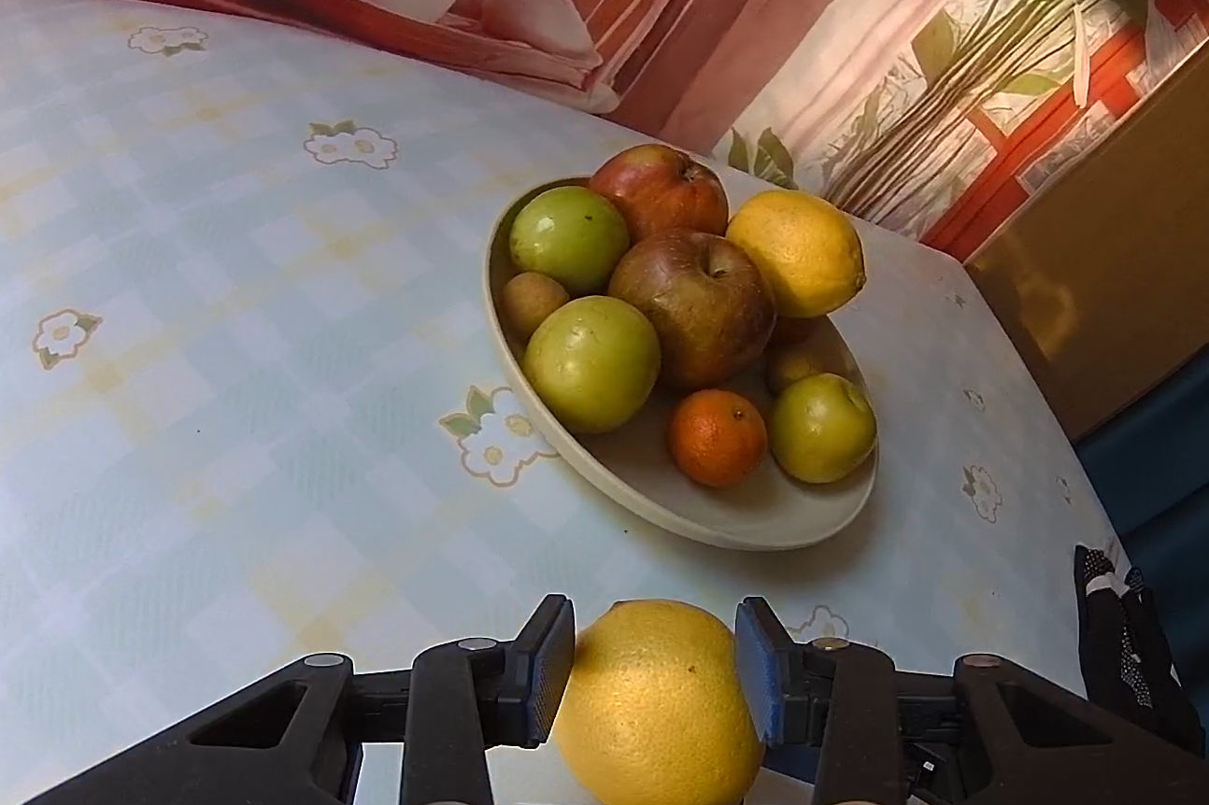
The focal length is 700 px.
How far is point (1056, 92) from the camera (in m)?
0.57
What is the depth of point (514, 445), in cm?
24.3
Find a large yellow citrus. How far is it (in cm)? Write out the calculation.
Position in the image: (803, 240)
Edges: (763, 191), (841, 306)
Size in pixels = √((841 − 763)² + (306 − 191)²) = 139 px
True size ≈ 6.0 cm
Depth = focal length × true size ÷ size in pixels = 700 × 6.0 ÷ 139 = 30.2 cm
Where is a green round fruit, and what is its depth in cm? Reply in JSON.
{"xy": [569, 232], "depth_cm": 25.7}
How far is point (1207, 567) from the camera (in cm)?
60.6
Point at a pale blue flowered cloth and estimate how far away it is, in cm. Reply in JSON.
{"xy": [221, 426], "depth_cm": 18.5}
